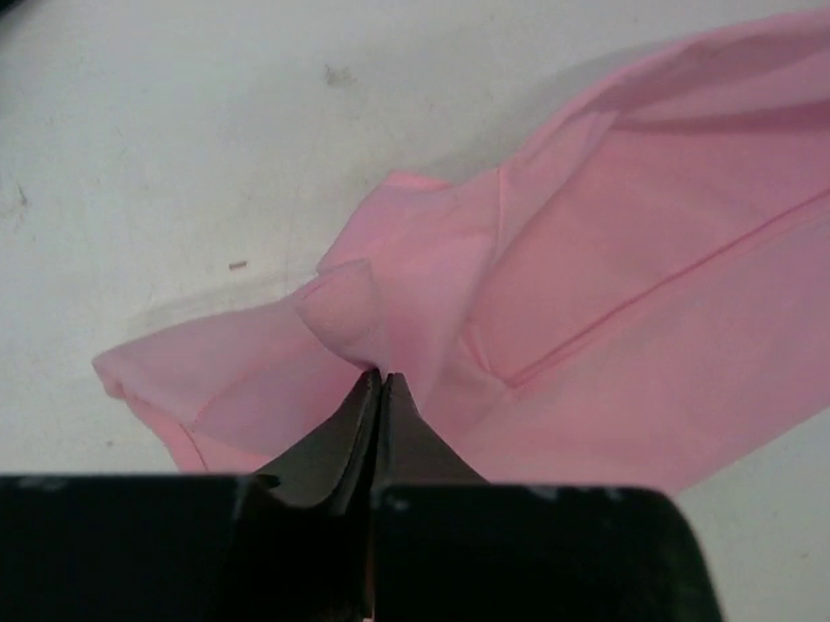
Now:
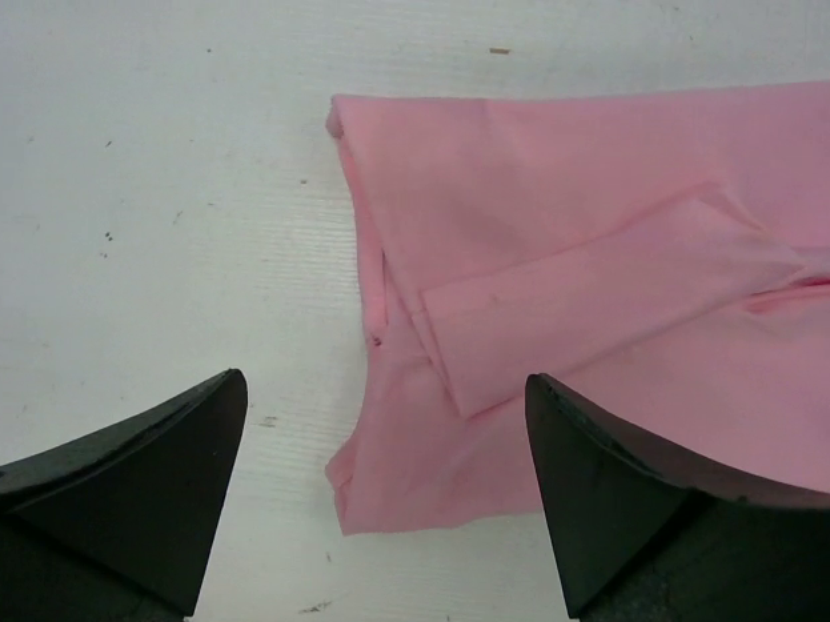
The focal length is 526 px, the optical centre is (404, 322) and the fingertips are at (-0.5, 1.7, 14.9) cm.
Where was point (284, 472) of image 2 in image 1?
out of view
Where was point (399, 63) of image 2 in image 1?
[152, 311]
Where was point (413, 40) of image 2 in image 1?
[160, 284]
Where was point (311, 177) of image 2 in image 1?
[114, 437]
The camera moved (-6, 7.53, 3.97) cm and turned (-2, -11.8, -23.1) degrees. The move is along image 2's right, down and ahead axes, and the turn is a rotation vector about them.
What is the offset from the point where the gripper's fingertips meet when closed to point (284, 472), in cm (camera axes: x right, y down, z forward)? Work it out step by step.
In image 1: out of view, so can't triangulate
Estimated depth ≈ 28.4 cm
Right of the camera = (x - centre x) · depth / focal length = (284 - 404) · 28.4 / 526 = -6.5 cm
Down from the camera = (y - centre y) · depth / focal length = (472 - 322) · 28.4 / 526 = 8.1 cm
From the fingertips = (right, down, depth) - fingertips = (-6.5, 8.1, 28.4) - (-0.5, 1.7, 14.9) = (-6.0, 6.4, 13.5) cm
If I closed now, would that point be between the fingertips? no
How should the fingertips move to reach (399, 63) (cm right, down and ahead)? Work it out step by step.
In image 1: (152, 311)
Lens distortion: small
Without the rotation = (152, 311) rotated by (2, 11.8, 23.1) degrees = (297, 223)
Parallax in y = 223 - 63 = 160 px
Pixels from centre = 223 - 322 = -99 px
Depth = (focal length · move down - pixels from centre · move ahead) / parallax = (526 · 7.53 - (-99) · 3.97) / 160 = (3960.78 - (-393.03)) / 160 = 4353.81 / 160 = 27.2 cm
Right of the camera ≈ -0.3 cm
Down from the camera ≈ -13.6 cm
From the fingertips = (right, down, depth) - fingertips = (-0.3, -13.6, 27.2) - (-0.5, 1.7, 14.9) = (0.2, -15.3, 12.3) cm
If I closed now, would that point be between the fingertips? no
